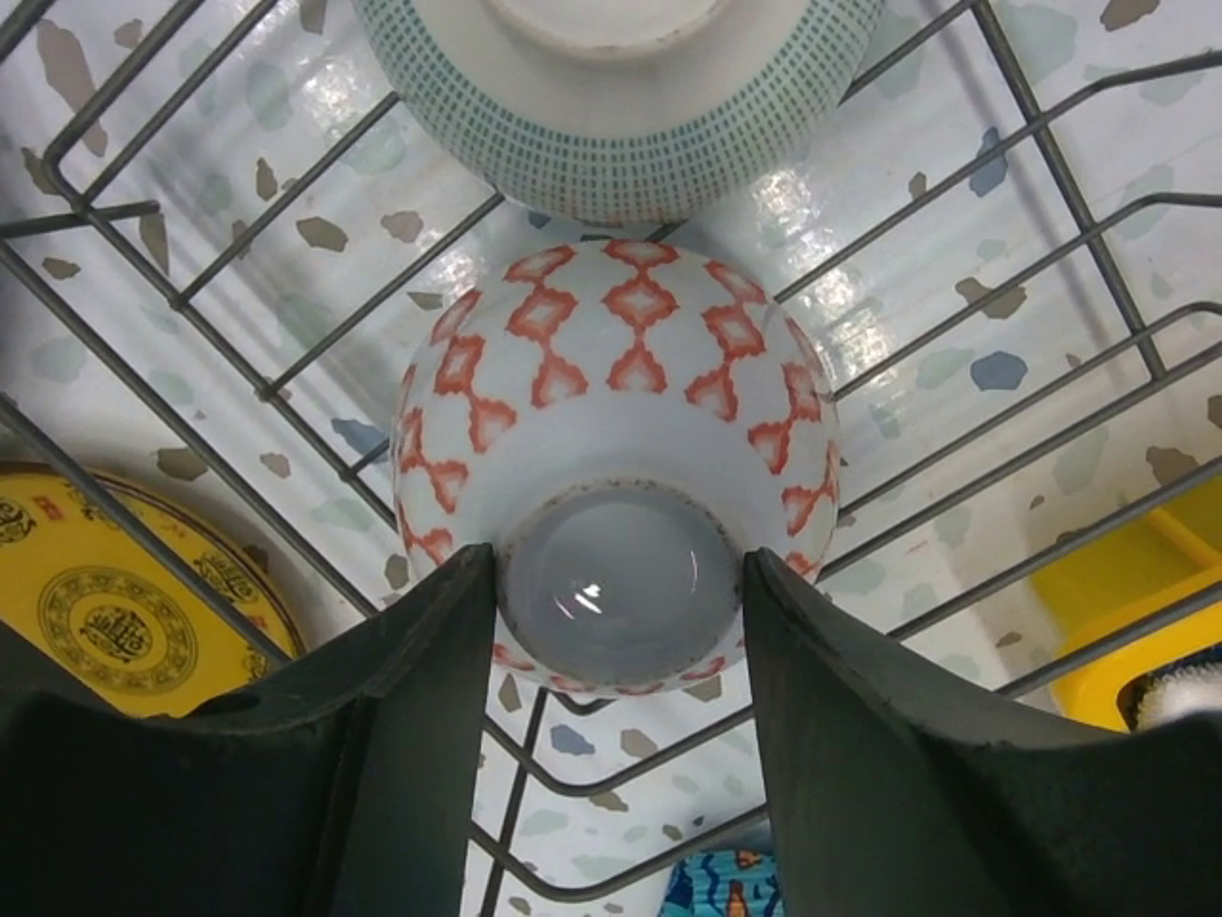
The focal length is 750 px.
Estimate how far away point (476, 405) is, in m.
0.152
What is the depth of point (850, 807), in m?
0.073
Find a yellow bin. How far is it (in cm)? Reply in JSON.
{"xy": [1159, 558], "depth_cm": 20.2}
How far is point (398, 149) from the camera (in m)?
0.195
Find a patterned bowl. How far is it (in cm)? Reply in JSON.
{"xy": [617, 419], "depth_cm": 14.5}
